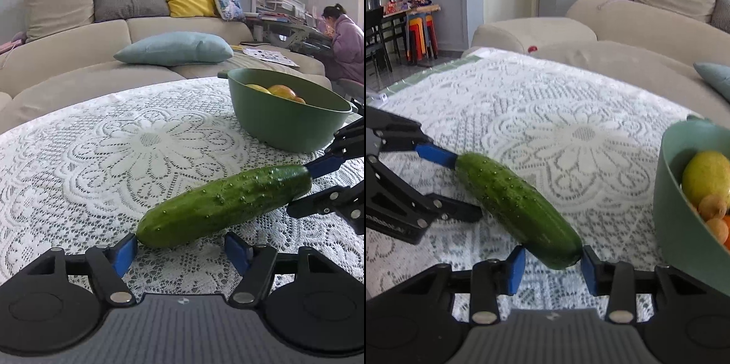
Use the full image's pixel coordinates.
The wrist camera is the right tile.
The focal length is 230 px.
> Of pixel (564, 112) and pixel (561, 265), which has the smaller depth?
Pixel (561, 265).
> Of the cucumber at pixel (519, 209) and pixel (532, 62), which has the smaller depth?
The cucumber at pixel (519, 209).
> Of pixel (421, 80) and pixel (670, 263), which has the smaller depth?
Pixel (670, 263).
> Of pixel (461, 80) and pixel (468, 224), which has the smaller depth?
Pixel (468, 224).
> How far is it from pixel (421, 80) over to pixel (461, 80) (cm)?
13.0 centimeters.
